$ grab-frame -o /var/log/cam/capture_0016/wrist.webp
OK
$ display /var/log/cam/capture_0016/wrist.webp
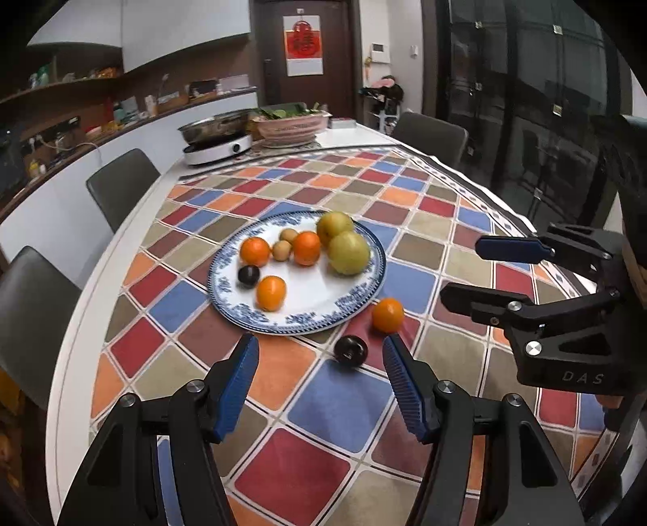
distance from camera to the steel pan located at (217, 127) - 615 millimeters
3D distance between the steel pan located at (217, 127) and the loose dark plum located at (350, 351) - 744 millimeters
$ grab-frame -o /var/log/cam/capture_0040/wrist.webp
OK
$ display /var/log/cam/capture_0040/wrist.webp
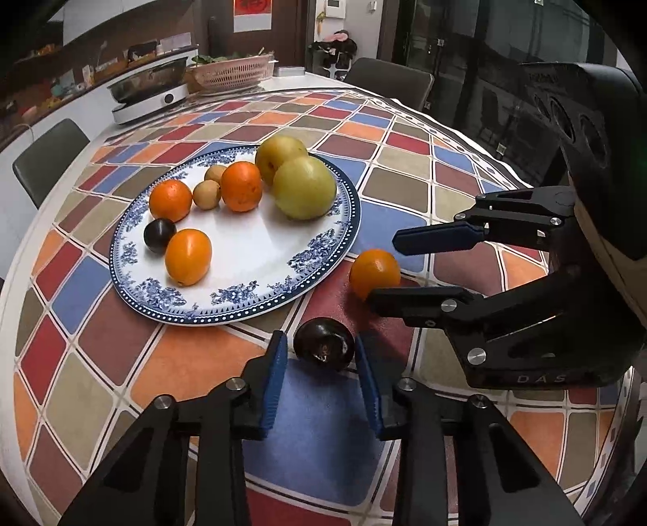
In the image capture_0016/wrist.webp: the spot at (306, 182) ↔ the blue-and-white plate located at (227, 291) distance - 325 millimeters
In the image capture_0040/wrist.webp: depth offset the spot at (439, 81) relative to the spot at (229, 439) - 1049 millimeters
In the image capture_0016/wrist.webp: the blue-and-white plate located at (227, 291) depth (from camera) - 270 millimeters
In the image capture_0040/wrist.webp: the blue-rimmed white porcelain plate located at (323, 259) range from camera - 155 millimeters
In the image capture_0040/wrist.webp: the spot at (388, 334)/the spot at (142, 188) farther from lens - The spot at (142, 188)
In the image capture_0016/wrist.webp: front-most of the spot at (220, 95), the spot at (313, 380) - The spot at (313, 380)
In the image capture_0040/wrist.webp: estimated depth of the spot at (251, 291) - 141 millimeters
